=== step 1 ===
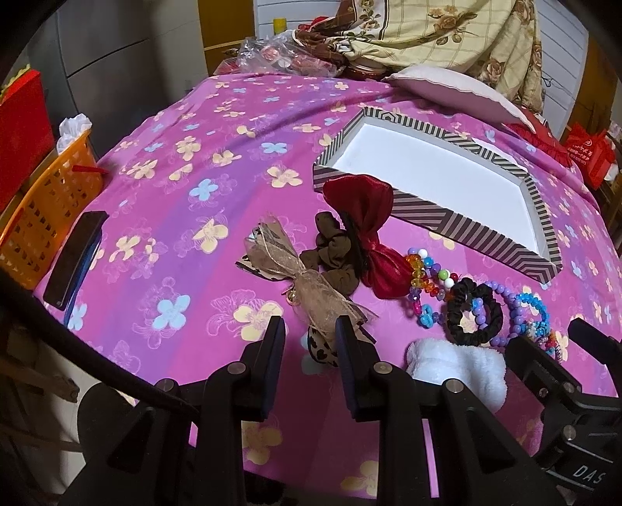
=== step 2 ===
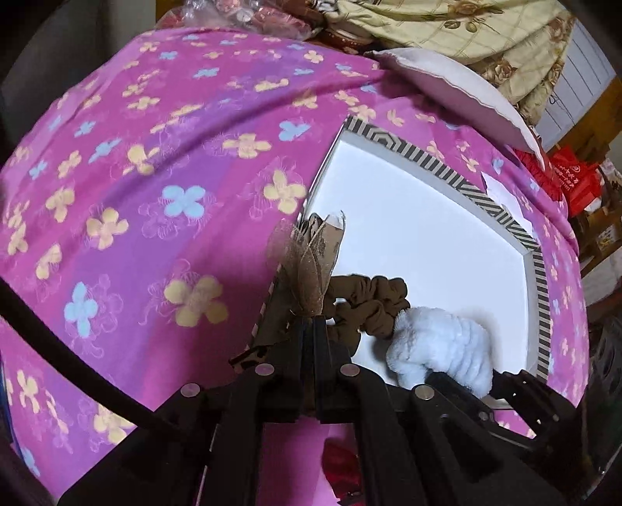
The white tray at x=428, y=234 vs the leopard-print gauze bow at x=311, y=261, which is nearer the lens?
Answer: leopard-print gauze bow
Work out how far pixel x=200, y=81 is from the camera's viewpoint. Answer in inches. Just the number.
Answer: 9.5
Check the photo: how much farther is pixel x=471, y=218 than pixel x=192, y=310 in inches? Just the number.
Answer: 4.0
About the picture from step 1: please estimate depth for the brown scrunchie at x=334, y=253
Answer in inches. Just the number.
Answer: 6.9
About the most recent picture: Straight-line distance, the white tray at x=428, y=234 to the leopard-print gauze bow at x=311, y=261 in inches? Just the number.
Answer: 5.6
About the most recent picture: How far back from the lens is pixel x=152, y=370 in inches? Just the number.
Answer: 4.7
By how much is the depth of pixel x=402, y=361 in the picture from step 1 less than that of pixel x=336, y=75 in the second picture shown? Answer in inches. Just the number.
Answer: 4.8
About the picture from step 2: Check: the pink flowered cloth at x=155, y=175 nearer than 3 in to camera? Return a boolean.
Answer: false
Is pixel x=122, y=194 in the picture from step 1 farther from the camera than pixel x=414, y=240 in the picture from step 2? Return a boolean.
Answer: true
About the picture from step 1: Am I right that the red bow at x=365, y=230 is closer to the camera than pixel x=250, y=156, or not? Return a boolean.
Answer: true
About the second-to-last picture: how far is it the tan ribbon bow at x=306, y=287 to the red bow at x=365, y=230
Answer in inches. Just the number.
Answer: 2.2
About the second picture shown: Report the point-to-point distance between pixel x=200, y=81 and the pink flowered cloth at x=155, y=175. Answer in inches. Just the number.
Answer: 7.7
